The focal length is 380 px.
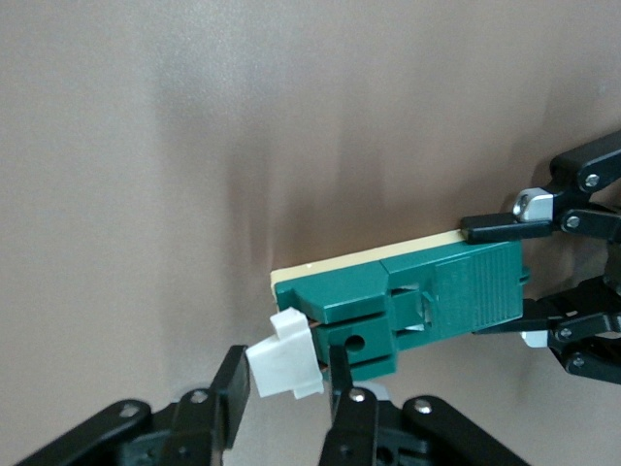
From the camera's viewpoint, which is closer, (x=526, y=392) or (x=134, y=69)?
(x=134, y=69)

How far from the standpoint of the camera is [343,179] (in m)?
0.183

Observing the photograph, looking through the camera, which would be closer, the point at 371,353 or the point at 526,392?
the point at 371,353

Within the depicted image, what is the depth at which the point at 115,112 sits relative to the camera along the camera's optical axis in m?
0.163

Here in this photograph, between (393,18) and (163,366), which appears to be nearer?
(393,18)

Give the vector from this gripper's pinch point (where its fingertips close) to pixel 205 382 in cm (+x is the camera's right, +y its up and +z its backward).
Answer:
(-4.8, -2.2, -4.2)

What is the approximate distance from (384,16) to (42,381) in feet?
0.808

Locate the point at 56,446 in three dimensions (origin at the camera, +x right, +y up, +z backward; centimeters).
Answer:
(-6.5, -5.4, -9.5)

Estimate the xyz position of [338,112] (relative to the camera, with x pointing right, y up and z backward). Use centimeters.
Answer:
(1.2, 5.7, -17.4)

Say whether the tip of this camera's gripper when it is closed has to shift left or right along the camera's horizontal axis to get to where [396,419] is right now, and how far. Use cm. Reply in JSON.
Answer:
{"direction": "right", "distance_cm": 3.6}

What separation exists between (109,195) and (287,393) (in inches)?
5.58

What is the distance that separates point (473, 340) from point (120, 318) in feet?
0.641

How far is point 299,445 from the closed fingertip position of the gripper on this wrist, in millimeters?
92

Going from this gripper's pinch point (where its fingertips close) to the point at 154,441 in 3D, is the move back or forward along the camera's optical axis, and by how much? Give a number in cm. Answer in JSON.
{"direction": "back", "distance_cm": 6.0}

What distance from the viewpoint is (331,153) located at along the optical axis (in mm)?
179

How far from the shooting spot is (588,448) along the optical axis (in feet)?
0.844

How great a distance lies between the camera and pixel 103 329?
190 millimetres

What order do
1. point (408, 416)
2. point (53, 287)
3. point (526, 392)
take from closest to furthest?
1. point (408, 416)
2. point (53, 287)
3. point (526, 392)

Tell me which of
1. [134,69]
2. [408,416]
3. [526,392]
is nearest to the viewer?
[408,416]

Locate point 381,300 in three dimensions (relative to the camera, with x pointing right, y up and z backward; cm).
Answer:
(2.8, -2.7, -15.5)

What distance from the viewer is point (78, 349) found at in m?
0.191

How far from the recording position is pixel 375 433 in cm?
9.3

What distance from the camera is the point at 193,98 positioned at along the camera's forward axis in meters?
0.165

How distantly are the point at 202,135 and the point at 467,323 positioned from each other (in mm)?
153

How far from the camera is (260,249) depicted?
0.188 m

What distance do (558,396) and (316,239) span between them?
7.66 inches

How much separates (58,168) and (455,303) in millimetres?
191
